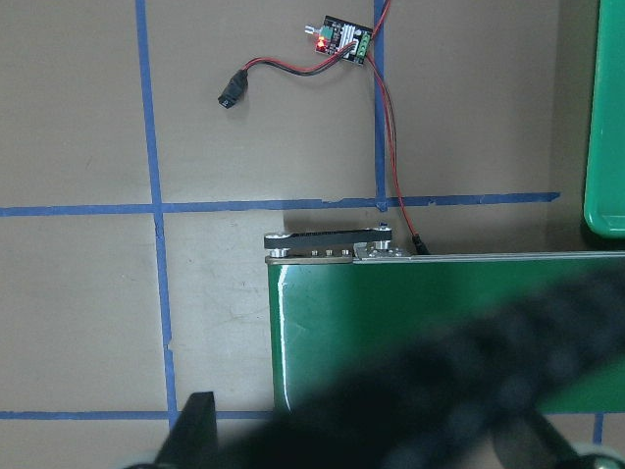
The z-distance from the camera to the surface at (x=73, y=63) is 0.473 metres.
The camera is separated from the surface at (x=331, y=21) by 0.448 metres.
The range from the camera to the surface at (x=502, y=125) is 0.465 metres.
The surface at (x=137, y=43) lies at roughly 0.468 metres from the camera.
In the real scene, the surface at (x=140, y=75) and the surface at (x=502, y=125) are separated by 0.376 metres, point to point.
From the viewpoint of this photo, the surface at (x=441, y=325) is 0.420 metres away.
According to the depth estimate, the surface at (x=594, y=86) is 0.448 metres from the camera.
